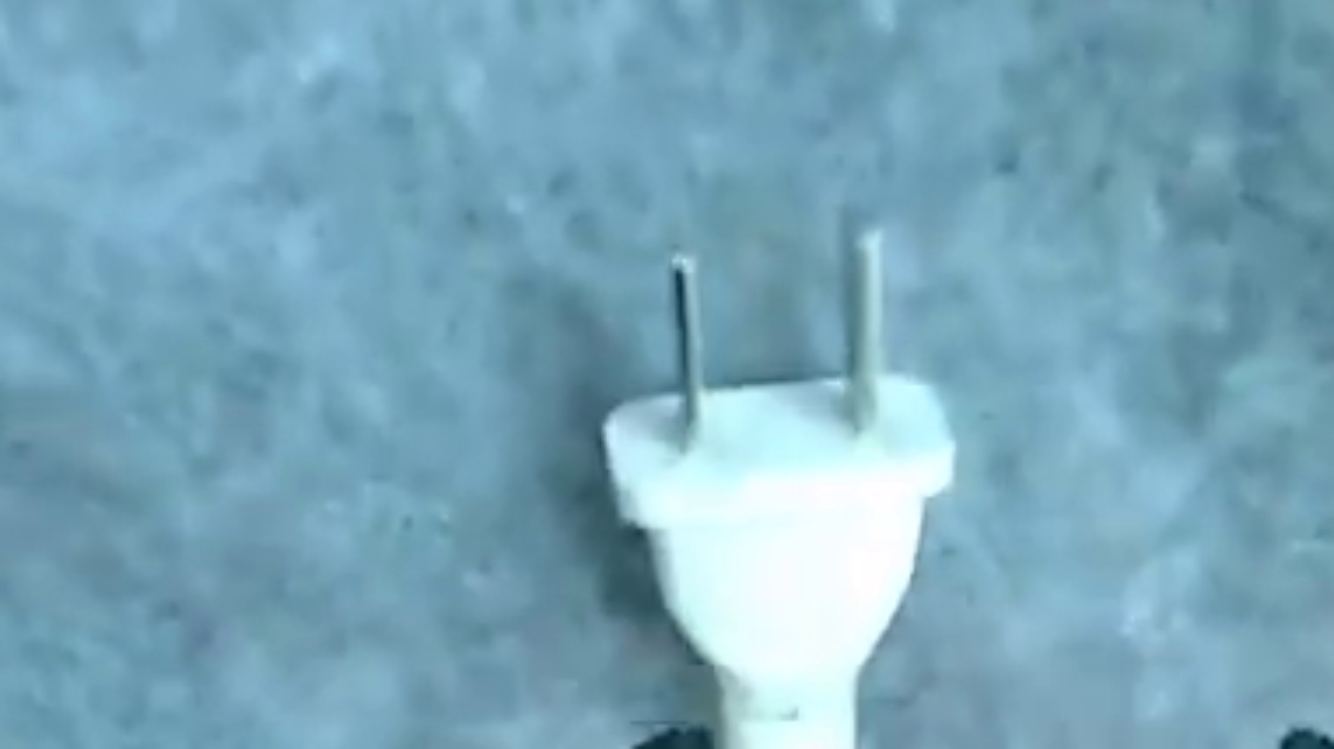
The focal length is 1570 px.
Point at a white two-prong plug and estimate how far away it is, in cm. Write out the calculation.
Pixel: (779, 495)
Edge pixels: (664, 587), (949, 482)
Size in pixels = √((949 − 664)² + (587 − 482)²) = 304 px
Real size ≈ 2.2 cm
Depth = focal length × real size ÷ size in pixels = 1570 × 2.2 ÷ 304 = 11.4 cm
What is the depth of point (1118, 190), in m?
0.11
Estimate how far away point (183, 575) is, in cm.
12.1
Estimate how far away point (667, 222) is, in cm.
11.2
